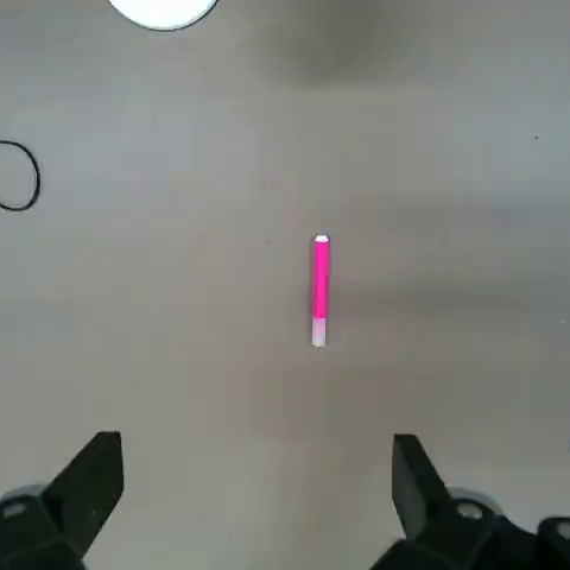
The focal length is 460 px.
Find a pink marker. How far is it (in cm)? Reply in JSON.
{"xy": [321, 279], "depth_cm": 53.8}
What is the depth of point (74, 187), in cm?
52.2
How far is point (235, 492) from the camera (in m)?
0.617
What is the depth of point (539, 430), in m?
0.596
